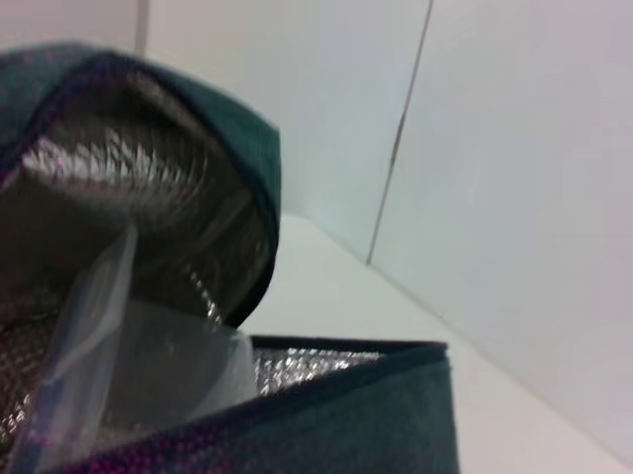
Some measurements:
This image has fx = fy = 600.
Is it pixel x=518, y=264 or pixel x=311, y=136 that's farther from the camera? Reply in plain English. It's pixel x=311, y=136.
If I'm looking through this camera, how far away is pixel x=524, y=43? Reply in plain English. It's 44.3 cm away.
In this image, which is closer: pixel x=256, y=51 or pixel x=144, y=31? Reply in plain English. Looks like pixel x=256, y=51.
Camera-to-pixel x=494, y=450 range? Reply in plain English. 39.3 cm, roughly.
I'd like to know the distance between pixel x=256, y=51 and pixel x=434, y=178. Reply in plain English. Roughly 36.7 cm in a straight line.
How far into the scene is pixel x=434, y=178, counting from the camera? Reply in plain English. Pixel x=434, y=178 sits about 53.4 cm away.
How far apart, point to point, are pixel x=494, y=450 and pixel x=311, y=136? Reply in plain English. Close to 41.4 cm.
